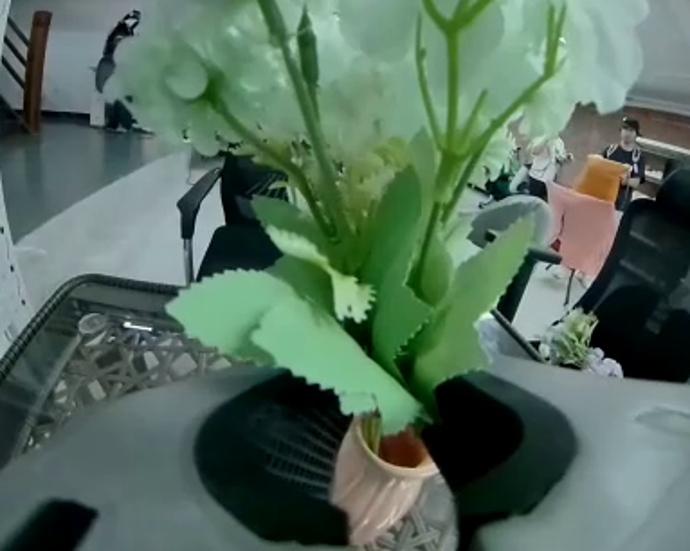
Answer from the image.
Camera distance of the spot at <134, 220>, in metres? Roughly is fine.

1.54 m

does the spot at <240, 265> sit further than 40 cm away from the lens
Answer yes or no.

yes

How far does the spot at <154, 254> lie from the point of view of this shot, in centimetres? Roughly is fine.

136 cm

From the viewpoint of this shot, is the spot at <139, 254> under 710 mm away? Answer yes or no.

no

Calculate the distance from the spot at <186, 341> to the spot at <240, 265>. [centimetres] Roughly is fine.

49 cm

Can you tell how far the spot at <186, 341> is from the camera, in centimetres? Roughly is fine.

28 cm

